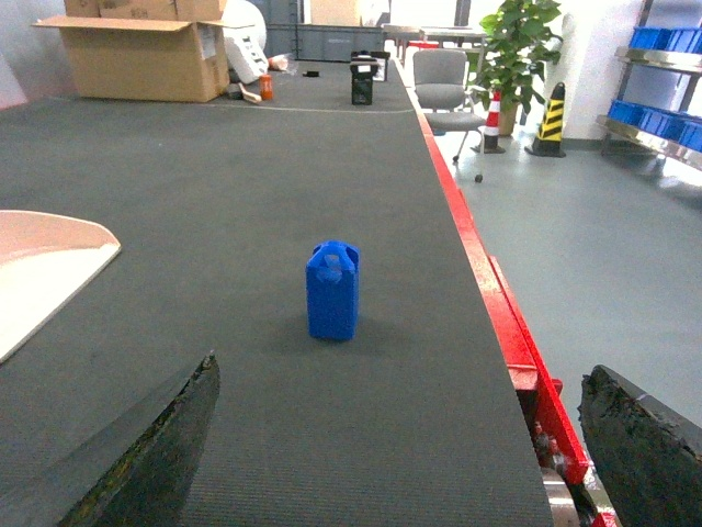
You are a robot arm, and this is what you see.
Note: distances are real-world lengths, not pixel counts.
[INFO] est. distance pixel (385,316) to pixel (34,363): 34.2 centimeters
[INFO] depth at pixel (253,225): 68.5 centimeters
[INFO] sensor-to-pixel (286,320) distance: 47.1 centimeters
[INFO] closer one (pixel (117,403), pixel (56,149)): Pixel (117,403)
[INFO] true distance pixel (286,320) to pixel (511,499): 27.1 centimeters
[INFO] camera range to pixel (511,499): 30.8 centimeters
